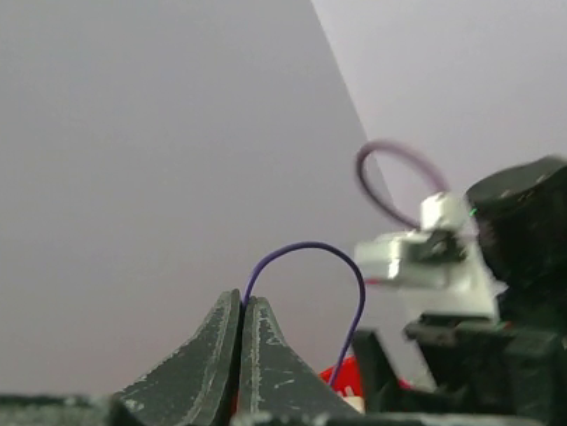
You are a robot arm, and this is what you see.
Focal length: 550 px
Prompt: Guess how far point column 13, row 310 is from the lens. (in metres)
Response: 0.666 metres

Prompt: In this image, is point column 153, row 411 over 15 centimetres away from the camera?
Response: no

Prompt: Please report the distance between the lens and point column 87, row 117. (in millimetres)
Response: 747 millimetres

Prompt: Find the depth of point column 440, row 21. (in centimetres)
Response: 89.4 centimetres

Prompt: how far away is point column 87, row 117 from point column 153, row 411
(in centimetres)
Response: 73.7 centimetres

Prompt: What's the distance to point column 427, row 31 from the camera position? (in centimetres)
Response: 91.6 centimetres

